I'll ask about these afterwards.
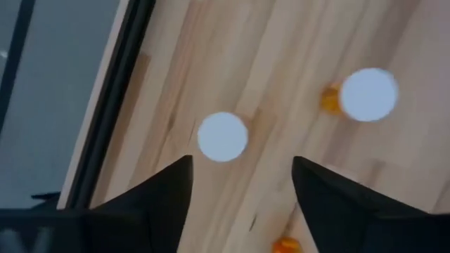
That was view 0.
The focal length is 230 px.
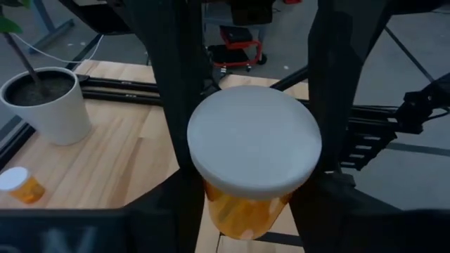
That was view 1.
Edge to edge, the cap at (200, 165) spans 44 mm.
